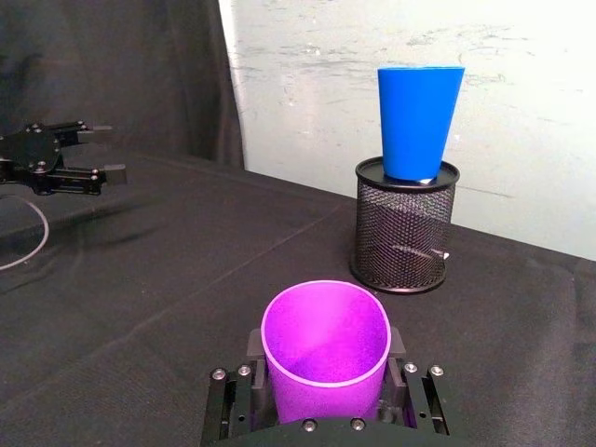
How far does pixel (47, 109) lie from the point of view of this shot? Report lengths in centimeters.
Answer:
~73.0 centimeters
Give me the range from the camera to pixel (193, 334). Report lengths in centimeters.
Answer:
~27.7 centimeters
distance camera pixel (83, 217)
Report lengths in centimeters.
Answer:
~48.7 centimeters
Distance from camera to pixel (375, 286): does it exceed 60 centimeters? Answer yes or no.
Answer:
No
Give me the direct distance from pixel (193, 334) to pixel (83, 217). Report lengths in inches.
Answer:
~12.2 inches
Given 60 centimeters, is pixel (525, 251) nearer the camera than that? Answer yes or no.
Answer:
Yes
